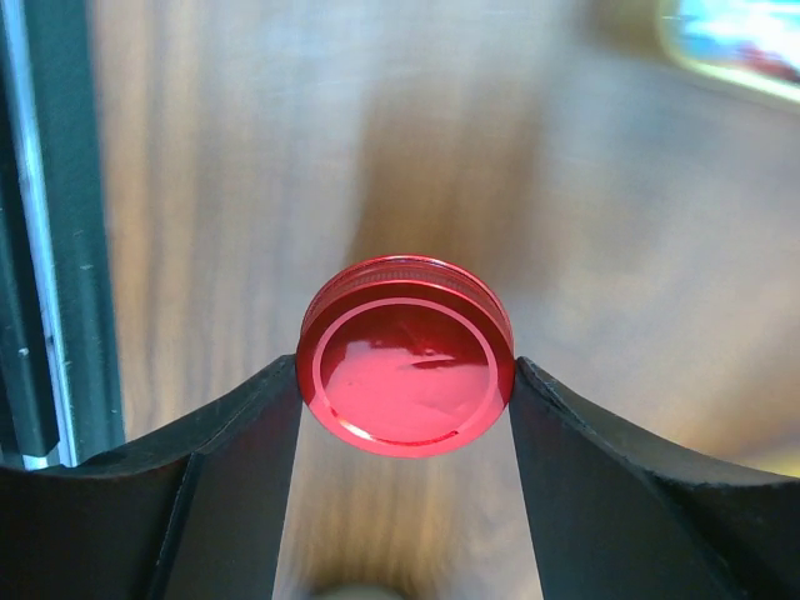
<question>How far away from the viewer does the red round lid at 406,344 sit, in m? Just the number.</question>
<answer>0.132</answer>
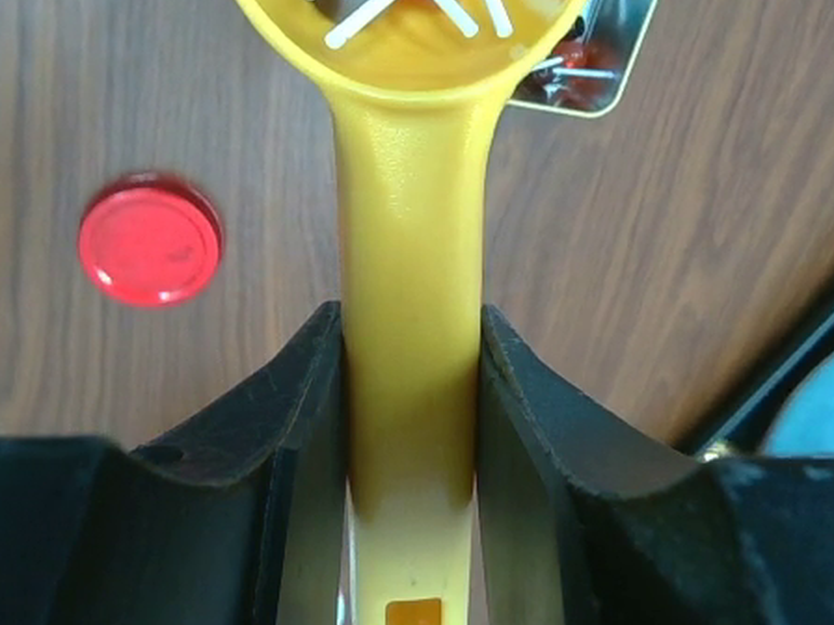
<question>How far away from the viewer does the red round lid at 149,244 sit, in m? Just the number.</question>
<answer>0.330</answer>
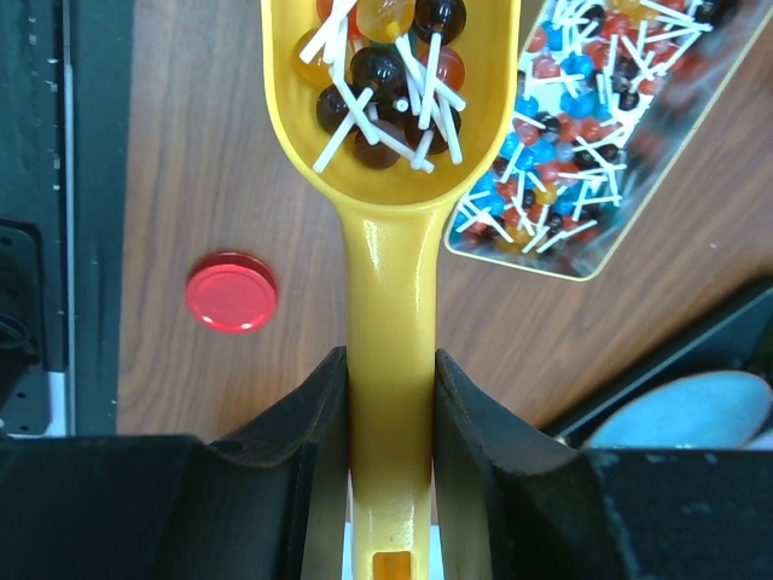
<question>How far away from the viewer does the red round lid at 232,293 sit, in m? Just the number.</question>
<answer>0.329</answer>
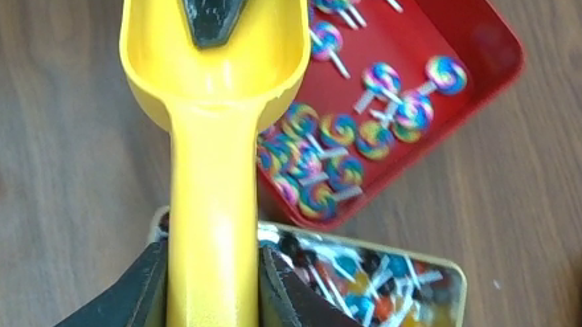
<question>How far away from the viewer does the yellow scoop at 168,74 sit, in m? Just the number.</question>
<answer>0.184</answer>
